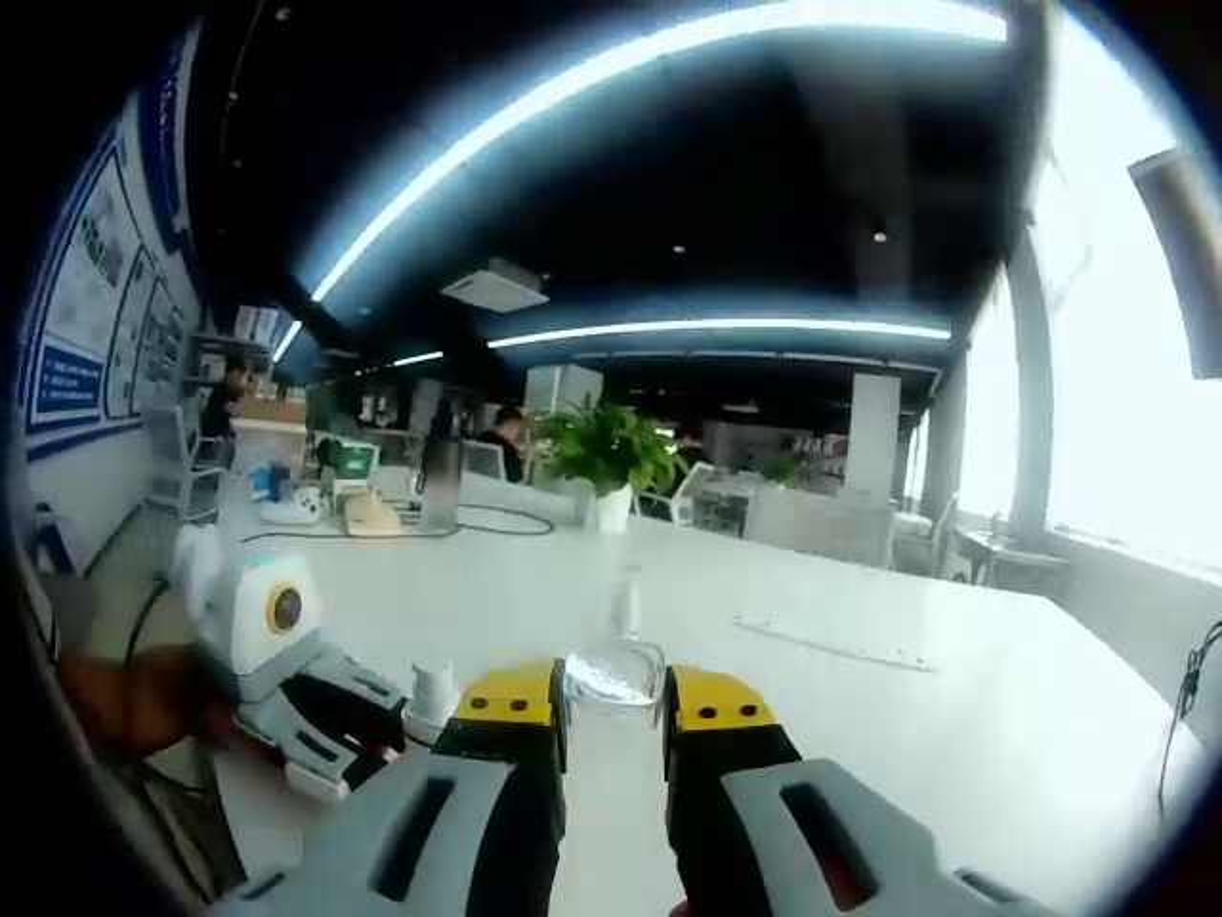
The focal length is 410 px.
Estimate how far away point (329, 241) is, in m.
2.65
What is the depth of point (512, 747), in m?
0.06
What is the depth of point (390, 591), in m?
0.42
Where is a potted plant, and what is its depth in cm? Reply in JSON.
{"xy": [604, 444], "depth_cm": 91.2}
